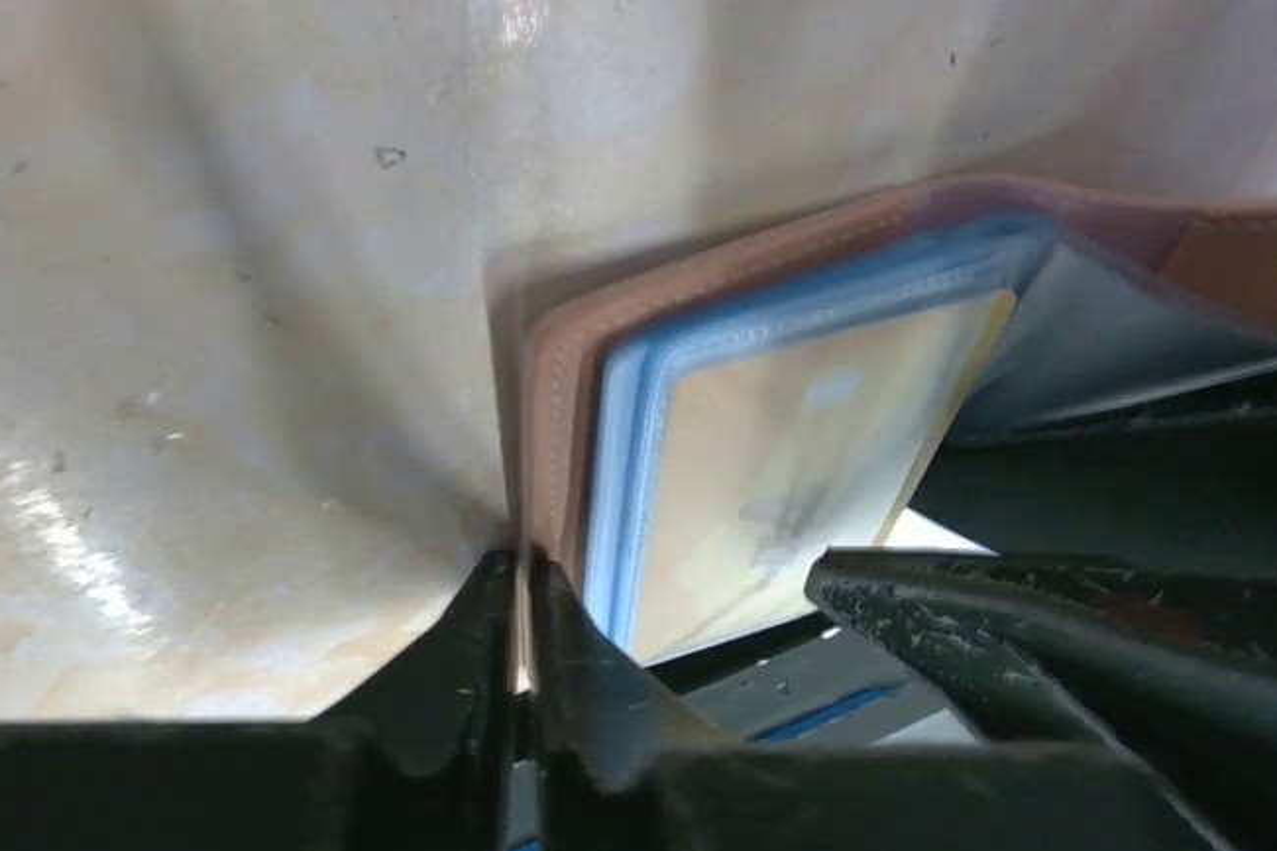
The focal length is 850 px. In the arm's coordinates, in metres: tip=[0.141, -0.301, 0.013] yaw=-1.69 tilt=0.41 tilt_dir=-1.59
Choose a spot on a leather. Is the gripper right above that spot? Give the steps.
Leather: at (1246, 254)
Spot straight below the gripper: (509, 566)
Offset right in the image ~ 0.117 m
Offset up in the image ~ 0.048 m
Image right, in the arm's axes = (cos(yaw), sin(yaw)) = (cos(-1.69), sin(-1.69)) = (-0.119, -0.993)
Image up, in the arm's axes = (-sin(yaw), cos(yaw)) = (0.993, -0.119)
Move = offset right * image right + offset up * image up = 0.117 * (-0.119, -0.993) + 0.048 * (0.993, -0.119) = (0.034, -0.122) m
Target = tip + move = (0.141, -0.301) + (0.034, -0.122) = (0.175, -0.423) m
Length of the move = sqrt(0.034**2 + (-0.122)**2) = 0.127 m
Lined up (within 0.02 m)? 0.127 >= 0.02, so no
